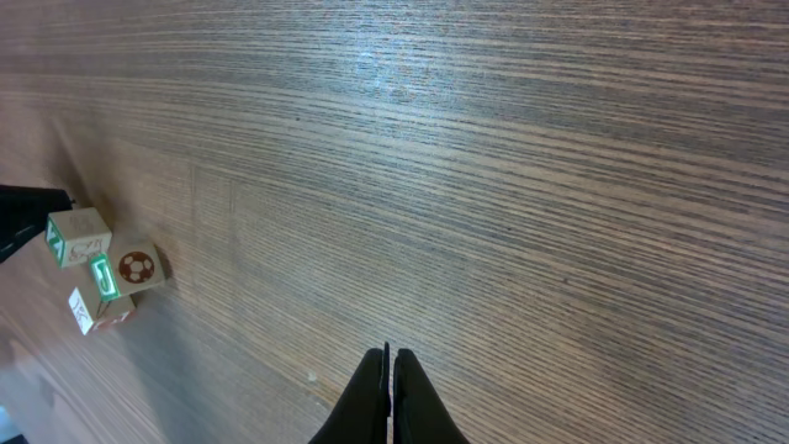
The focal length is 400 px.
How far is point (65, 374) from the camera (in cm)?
42.9
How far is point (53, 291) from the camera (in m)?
0.401
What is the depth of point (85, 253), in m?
0.291
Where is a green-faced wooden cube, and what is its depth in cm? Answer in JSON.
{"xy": [78, 238], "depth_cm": 28.4}
